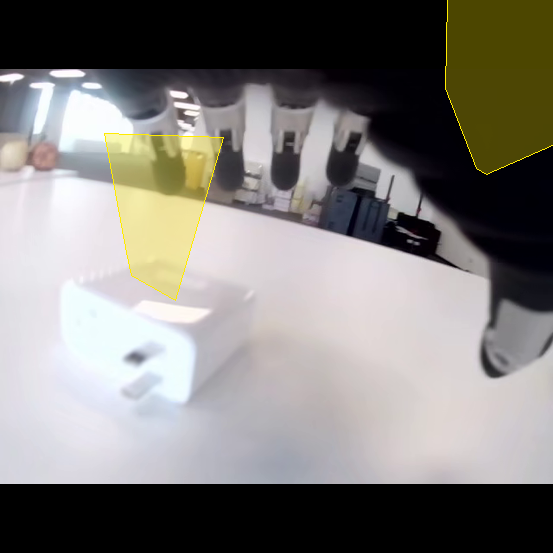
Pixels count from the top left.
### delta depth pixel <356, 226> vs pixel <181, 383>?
191.3 inches

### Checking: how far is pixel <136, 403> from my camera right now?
4.4 inches

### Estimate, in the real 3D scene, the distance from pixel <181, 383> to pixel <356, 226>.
199.1 inches

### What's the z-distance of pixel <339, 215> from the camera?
196.2 inches

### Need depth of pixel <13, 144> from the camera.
20.5 inches

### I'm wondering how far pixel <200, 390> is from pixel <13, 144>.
28.0 inches

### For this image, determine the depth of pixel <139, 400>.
4.4 inches

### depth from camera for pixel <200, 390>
5.1 inches

